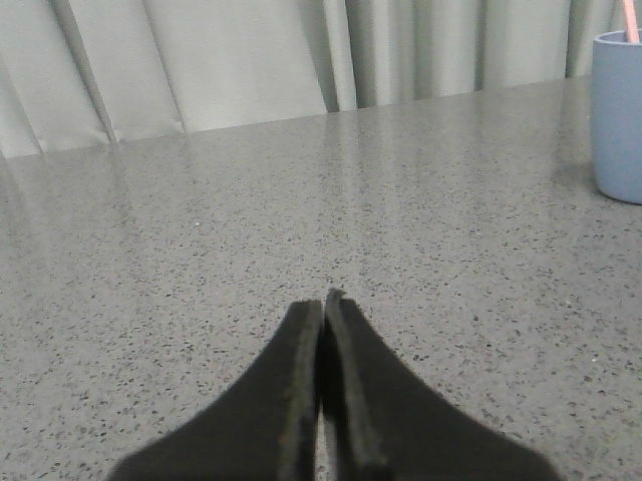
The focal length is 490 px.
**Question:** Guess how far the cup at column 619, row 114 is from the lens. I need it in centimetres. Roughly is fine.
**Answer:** 31 centimetres

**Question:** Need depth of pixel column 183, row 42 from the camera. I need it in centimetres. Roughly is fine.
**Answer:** 61 centimetres

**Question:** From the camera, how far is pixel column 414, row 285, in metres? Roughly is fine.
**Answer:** 0.27 metres

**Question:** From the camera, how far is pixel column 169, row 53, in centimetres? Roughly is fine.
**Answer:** 62 centimetres

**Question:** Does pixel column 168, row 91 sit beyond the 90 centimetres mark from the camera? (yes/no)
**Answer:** no

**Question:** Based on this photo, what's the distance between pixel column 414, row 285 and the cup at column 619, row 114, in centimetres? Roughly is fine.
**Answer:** 17 centimetres

